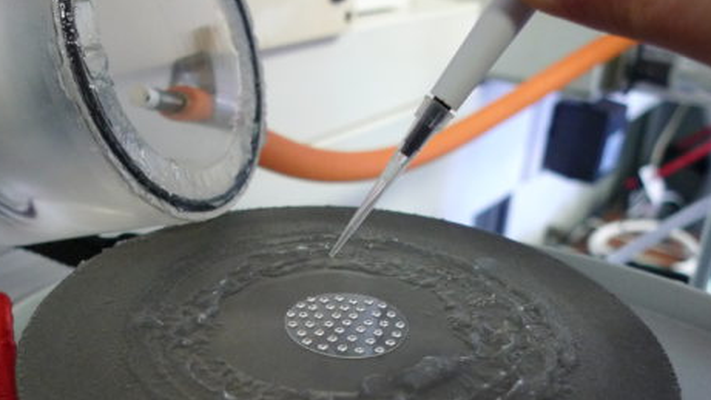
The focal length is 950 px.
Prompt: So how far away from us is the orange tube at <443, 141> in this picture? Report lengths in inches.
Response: ~12 inches

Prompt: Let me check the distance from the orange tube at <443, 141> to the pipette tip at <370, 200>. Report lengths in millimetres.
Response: ~122 millimetres

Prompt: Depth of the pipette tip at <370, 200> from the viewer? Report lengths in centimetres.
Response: ~19 centimetres

